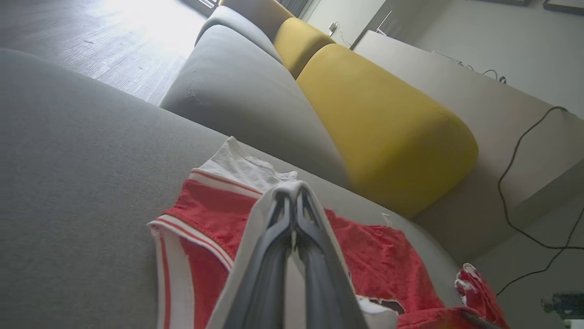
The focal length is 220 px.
[request] Compute the depth of pixel 68,191 in camera coordinates. (Unit: centimeters) Digits only.
[reply] 16.1
[request] Check whether pixel 331,52 lies at a greater depth than pixel 254,124. True or false?
[reply] true
[request] Camera-to-pixel 389,170 range? (Unit: centimeters) Digits only.
[reply] 70.8
[request] How far away from the viewer does pixel 178,30 sit? (Unit: centimeters) Digits only.
[reply] 185.1
[request] Please estimate how far pixel 331,52 lies from pixel 178,30. (Unit: centimeters) Digits only.
[reply] 141.4
[request] Which is closer to the camera if you compare pixel 424,252 and pixel 279,72?
[reply] pixel 424,252
[request] Measure pixel 254,124 to pixel 389,170, straight line. (Unit: centimeters) Digits only.
[reply] 44.5
